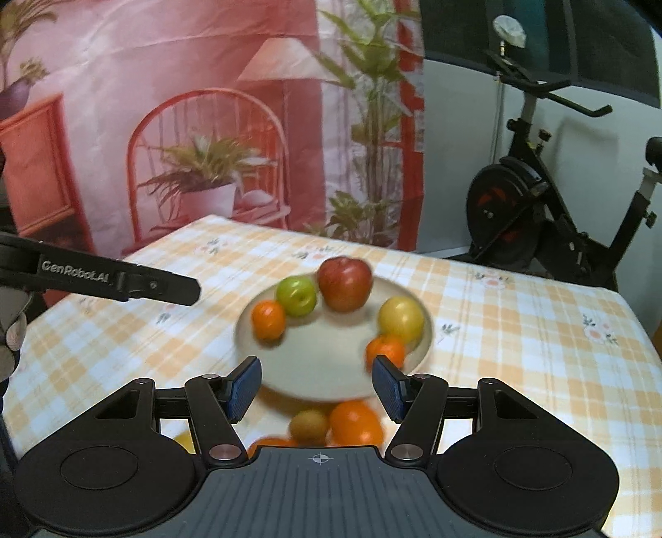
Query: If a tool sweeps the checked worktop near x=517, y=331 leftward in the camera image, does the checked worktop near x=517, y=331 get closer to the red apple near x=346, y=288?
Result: Yes.
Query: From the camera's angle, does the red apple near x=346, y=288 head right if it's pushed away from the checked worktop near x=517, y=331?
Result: No.
